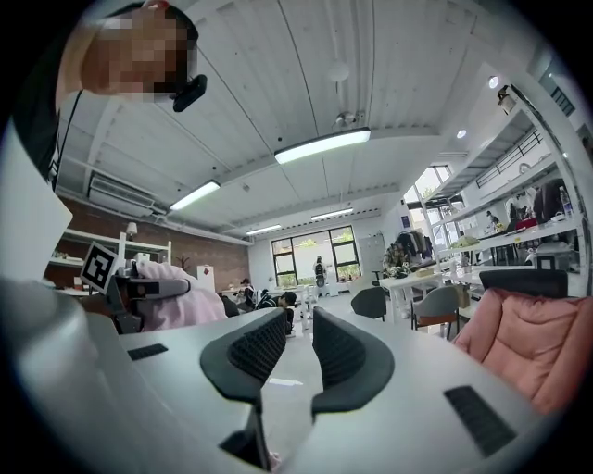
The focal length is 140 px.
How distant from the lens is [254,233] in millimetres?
4932

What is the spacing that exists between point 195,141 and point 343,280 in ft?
17.641

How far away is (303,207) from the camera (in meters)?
4.149

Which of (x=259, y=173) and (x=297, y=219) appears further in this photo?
(x=297, y=219)

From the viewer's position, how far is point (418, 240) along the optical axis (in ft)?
13.197

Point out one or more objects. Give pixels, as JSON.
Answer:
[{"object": "seat", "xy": [528, 343]}, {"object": "cloth", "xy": [176, 301]}]

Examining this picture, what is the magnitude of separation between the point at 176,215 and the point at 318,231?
15.363ft

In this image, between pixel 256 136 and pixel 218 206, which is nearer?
pixel 256 136

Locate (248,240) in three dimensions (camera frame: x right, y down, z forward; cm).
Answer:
(-187.9, 3.9, 516.6)

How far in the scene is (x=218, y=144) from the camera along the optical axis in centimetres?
180.6

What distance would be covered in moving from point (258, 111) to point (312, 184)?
2081 millimetres

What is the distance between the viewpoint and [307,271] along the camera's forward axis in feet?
15.896

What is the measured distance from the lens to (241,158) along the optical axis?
7.242ft

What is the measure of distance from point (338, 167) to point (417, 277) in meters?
2.578

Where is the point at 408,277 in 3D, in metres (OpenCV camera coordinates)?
(1.906, 0.659, 2.004)

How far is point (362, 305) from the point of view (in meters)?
1.675

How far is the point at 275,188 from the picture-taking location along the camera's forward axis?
10.660 feet

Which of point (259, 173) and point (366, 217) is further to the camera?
point (366, 217)
